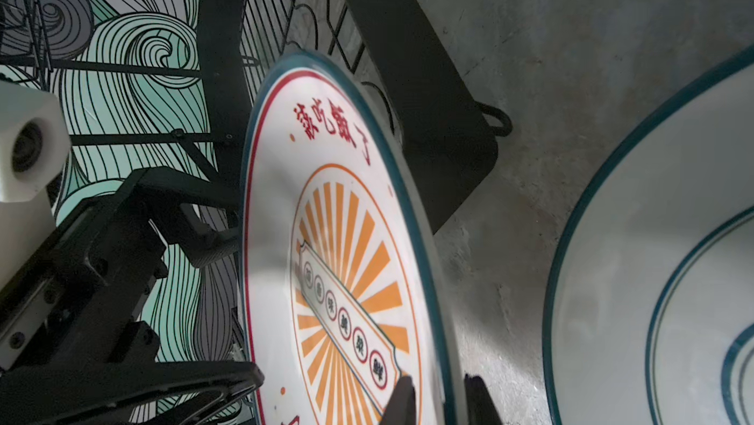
[request] How far forward must the end effector still travel before its fingertips come level with the round white teal-rimmed ceramic plate at column 742, row 308 (inches)?
[reply] 1.1 inches
[request] Compute the x-y correction (gripper frame, no approach) needed to point the gripper at the round white teal-rimmed ceramic plate at column 742, row 308. I need it in inches.
[reply] 3.9 inches right / 0.1 inches up
